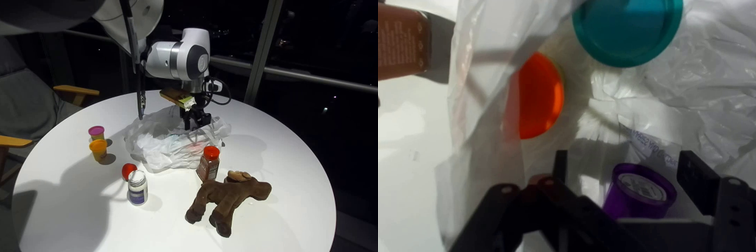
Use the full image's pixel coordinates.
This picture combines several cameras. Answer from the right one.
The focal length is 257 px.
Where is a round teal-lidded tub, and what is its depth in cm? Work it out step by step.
Location: (628, 32)
Edge pixels: (575, 33), (675, 33)
Size in pixels = 675 - 575 = 100 px
Actual size ≈ 4.7 cm
Depth = focal length · actual size / size in pixels = 257 · 4.7 / 100 = 12.1 cm
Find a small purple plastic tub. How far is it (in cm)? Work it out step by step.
Location: (623, 206)
Edge pixels: (609, 187), (672, 205)
Size in pixels = √((672 - 609)² + (205 - 187)²) = 66 px
Actual size ≈ 4.4 cm
Depth = focal length · actual size / size in pixels = 257 · 4.4 / 66 = 17.1 cm
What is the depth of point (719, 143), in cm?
18.7
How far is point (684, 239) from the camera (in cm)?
8.7
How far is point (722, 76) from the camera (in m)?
0.173
